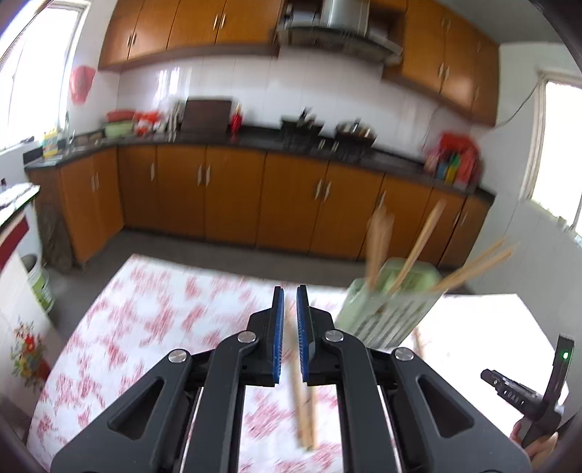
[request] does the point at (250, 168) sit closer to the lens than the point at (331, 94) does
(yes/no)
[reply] yes
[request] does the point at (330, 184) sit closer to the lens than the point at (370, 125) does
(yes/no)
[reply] yes
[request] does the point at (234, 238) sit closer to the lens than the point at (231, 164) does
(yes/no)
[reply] no
